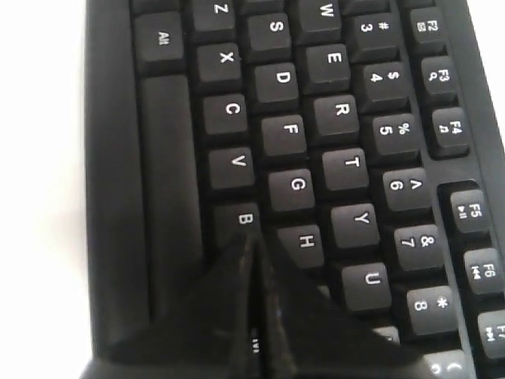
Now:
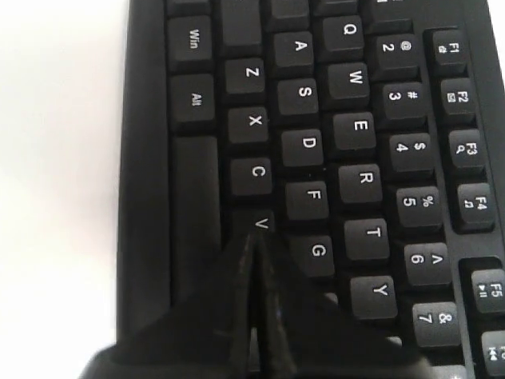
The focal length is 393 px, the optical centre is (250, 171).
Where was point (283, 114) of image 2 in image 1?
[255, 50]
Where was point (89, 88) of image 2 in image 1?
[49, 38]
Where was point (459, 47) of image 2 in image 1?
out of view
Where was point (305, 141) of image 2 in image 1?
[279, 76]
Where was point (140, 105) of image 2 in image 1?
[104, 48]
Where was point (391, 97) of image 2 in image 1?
[363, 29]
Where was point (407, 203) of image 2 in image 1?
[383, 132]
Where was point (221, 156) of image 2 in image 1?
[193, 95]
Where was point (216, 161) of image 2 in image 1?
[188, 100]
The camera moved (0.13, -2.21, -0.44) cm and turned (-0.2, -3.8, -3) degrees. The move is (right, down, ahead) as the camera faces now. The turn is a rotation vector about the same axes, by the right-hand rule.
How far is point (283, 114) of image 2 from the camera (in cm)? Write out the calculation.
Same point in image 1: (255, 50)
Lens distortion: small
With the camera's turn undone = (255, 50) rotated by (0.2, 3.8, 3) degrees = (288, 49)
Shift in y = 49 - 114 = -65 px
Pixels from centre = 49 - 171 = -122 px
Depth = (focal length * move down - pixels from centre * move ahead) / shift = (393 * (-2.21) - (-122) * (-0.44)) / (-65) = (-868.53 - 53.68) / (-65) = -922.21 / (-65) = 14.2 cm
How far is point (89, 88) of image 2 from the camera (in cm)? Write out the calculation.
Same point in image 1: (49, 38)
Lens distortion: small
With the camera's turn undone = (49, 38) rotated by (0.2, 3.8, 3) degrees = (88, 31)
Shift in y = 31 - 88 = -57 px
Pixels from centre = 31 - 171 = -140 px
Depth = (focal length * move down - pixels from centre * move ahead) / shift = (393 * (-2.21) - (-140) * (-0.44)) / (-57) = (-868.53 - 61.6) / (-57) = -930.13 / (-57) = 16.3 cm
